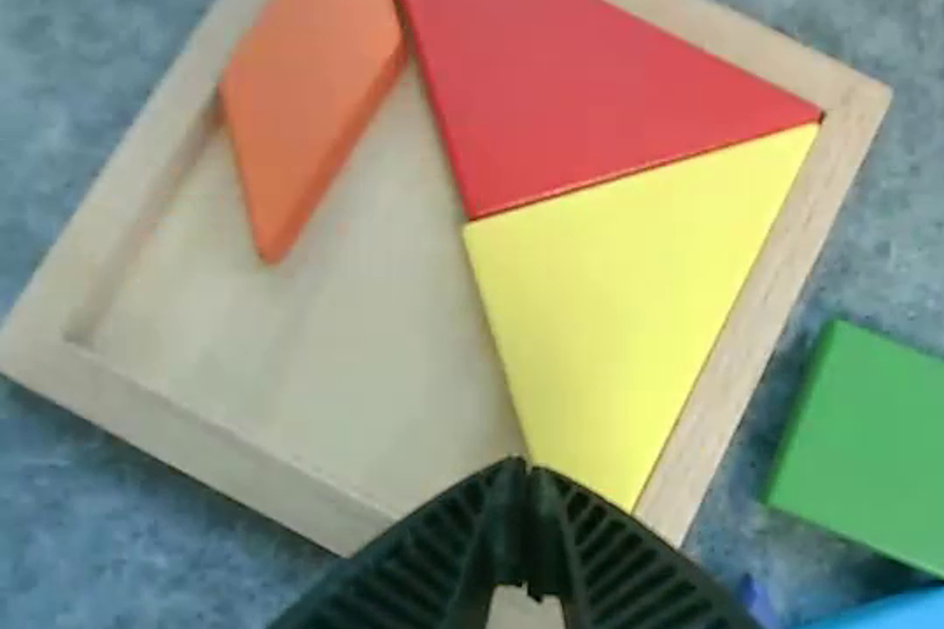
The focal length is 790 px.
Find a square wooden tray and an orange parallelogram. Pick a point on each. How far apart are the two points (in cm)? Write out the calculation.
Square wooden tray: at (838, 177), depth: about 14.6 cm
Orange parallelogram: at (307, 81), depth: about 14.4 cm
Gap across the image: about 9.9 cm
Depth gap = 14.6 - 14.4 = 0.2 cm
Total distance = sqrt(gap across the image^2 + depth gap^2) = sqrt(9.9^2 + 0.2^2) = 9.9 cm
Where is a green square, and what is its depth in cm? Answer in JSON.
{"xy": [894, 440], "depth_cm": 13.8}
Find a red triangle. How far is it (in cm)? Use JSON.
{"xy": [561, 72], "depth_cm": 14.6}
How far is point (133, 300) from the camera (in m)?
0.144
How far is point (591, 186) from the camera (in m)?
0.144
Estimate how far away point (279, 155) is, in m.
0.142
